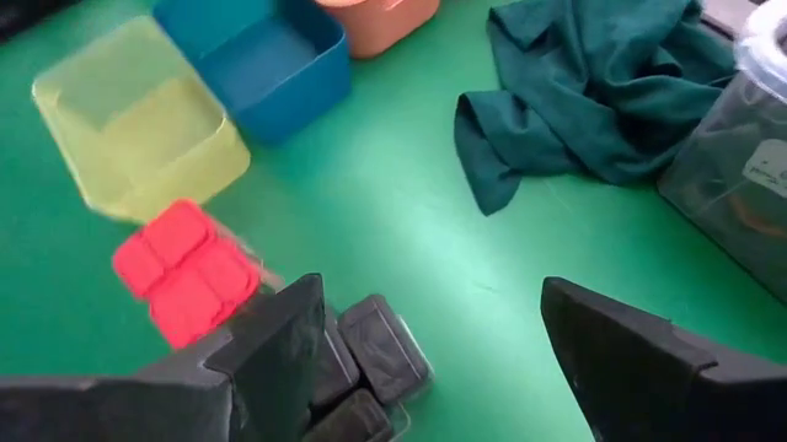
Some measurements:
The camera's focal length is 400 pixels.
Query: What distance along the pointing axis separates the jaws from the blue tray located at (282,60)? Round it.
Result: 38 cm.
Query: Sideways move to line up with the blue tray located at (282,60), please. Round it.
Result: 14 cm left.
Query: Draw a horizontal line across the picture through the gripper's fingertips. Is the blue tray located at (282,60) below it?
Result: No.
